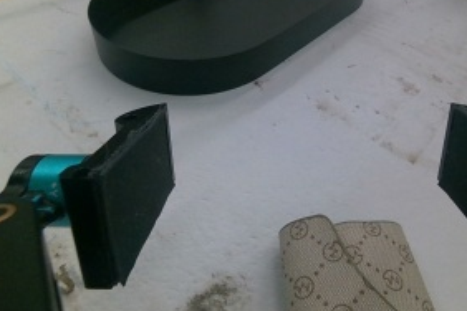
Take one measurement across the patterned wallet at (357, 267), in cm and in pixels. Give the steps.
Real span ≈ 5.9 cm
Endpoints: (282, 267), (418, 267)
Span in the image = 418 - 282 = 136 px
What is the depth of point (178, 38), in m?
0.304
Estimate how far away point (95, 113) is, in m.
0.234
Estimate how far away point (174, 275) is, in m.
0.164
